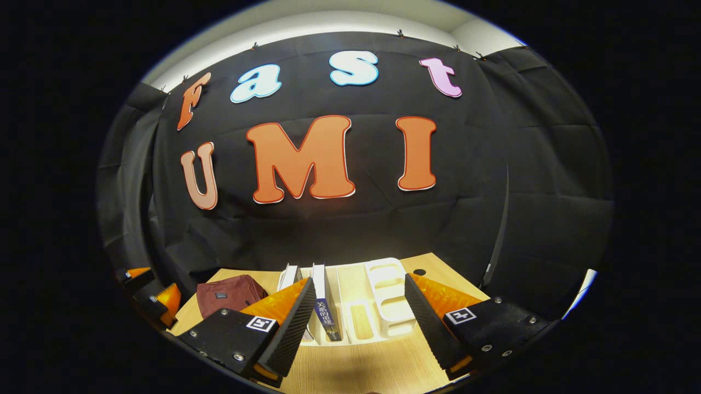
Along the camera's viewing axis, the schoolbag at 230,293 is 41.3 cm out.
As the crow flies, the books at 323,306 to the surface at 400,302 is 20.4 cm.
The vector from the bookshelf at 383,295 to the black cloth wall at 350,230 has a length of 30.6 cm.
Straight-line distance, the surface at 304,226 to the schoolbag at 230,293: 39.9 cm.
